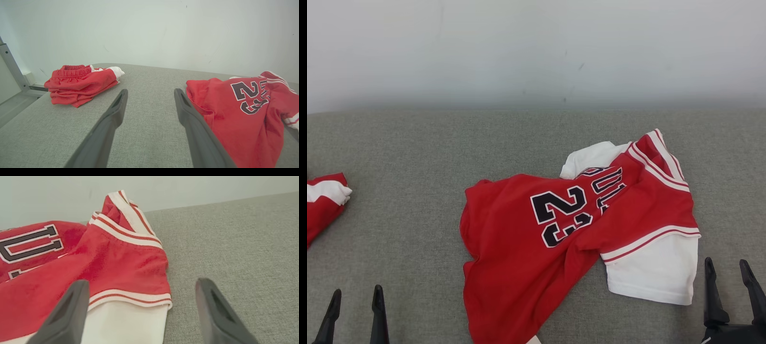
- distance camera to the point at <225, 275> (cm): 24.8
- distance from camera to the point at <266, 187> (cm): 58.6
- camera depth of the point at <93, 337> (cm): 18.4
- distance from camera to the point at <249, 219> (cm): 35.2
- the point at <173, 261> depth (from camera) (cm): 28.1
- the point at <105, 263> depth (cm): 25.2
